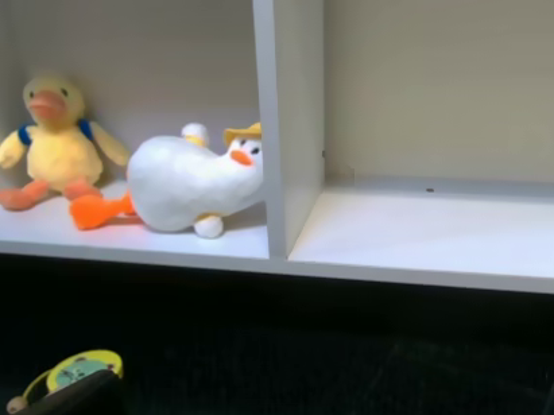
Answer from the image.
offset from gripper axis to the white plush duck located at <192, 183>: 113 millimeters left; 43 millimeters down
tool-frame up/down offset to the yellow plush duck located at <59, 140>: 35 millimeters down
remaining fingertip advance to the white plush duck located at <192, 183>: 242 millimeters
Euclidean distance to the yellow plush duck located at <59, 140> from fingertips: 431 millimeters
